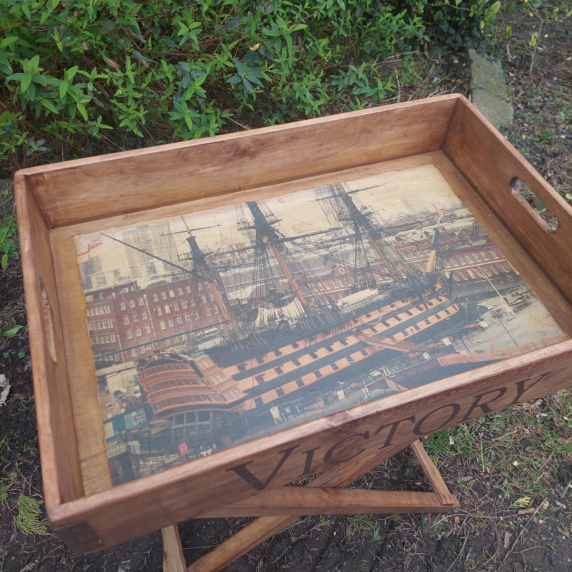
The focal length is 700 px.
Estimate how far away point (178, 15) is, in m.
1.04
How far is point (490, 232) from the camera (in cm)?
97.1
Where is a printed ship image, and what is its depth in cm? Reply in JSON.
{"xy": [297, 324], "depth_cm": 85.8}
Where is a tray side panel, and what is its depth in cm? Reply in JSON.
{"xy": [236, 159], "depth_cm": 94.8}
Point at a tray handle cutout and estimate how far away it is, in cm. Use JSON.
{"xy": [48, 321], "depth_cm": 77.3}
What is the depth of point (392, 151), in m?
1.05
